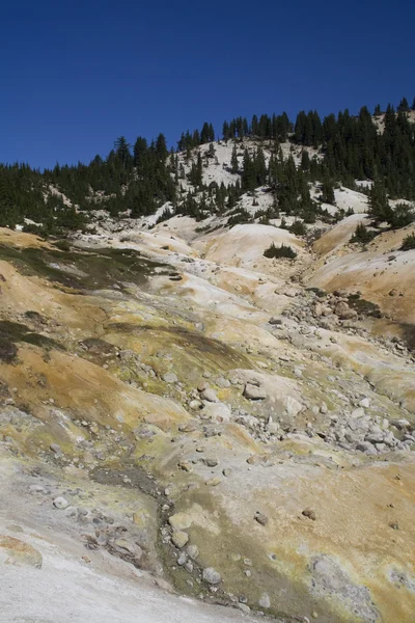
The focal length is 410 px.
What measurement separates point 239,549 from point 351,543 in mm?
2863

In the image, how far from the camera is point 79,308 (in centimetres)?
2528

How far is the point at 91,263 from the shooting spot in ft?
140

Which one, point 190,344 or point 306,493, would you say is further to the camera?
point 190,344

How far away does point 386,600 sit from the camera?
8.95m

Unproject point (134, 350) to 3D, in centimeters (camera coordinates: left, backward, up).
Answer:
(375, -2100, -199)

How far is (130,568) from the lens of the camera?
8.43 m

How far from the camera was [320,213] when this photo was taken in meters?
77.7

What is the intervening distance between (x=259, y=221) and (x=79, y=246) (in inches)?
1329

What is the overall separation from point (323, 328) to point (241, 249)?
30203 millimetres

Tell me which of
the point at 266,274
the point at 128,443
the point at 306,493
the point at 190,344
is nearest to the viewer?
the point at 306,493

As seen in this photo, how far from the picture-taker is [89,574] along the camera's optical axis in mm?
7117

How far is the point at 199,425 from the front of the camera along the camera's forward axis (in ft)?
52.1

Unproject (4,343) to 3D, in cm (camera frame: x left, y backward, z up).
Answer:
(806, -1628, -126)

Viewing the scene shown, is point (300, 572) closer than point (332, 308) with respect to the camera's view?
Yes

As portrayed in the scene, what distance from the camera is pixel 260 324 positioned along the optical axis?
107 feet

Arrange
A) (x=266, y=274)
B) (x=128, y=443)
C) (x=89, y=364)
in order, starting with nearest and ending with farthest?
(x=128, y=443), (x=89, y=364), (x=266, y=274)

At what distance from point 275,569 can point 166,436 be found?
6512 mm

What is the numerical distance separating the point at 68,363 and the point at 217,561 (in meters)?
10.0

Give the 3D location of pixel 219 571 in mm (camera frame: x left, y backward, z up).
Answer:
(-265, -9086, -5765)

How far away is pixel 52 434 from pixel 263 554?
24.7ft

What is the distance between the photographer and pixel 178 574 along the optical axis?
893 centimetres

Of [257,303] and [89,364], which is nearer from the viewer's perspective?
[89,364]
